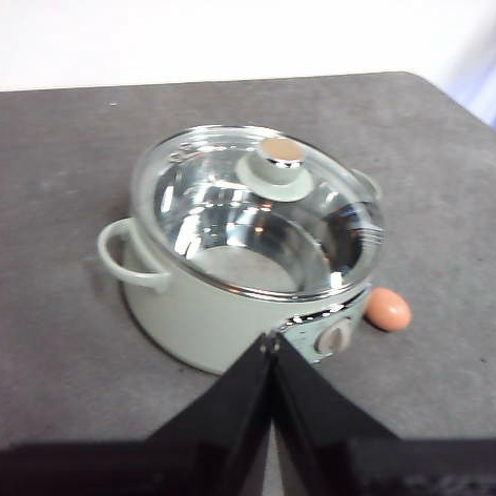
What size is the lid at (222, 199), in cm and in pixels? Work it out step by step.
Actual size ~ 23.2 cm
Endpoints: (137, 167), (375, 256)
Apparent size = sqrt((375 - 137)**2 + (256 - 167)**2) = 254 px
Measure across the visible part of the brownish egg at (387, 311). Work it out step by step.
Actual size ~ 4.2 cm
Endpoints: (380, 327), (397, 294)
Apparent size = sqrt((397 - 380)**2 + (327 - 294)**2) = 37 px
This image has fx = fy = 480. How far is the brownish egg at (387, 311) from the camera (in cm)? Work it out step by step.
Distance = focal length * actual size / apparent size = 480 * 4.2 / 37 = 54.5 cm
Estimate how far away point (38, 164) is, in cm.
61.3
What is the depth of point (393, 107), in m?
0.982
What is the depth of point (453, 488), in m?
0.052
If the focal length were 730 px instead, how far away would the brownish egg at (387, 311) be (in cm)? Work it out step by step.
Distance = focal length * actual size / apparent size = 730 * 4.2 / 37 = 82.9 cm
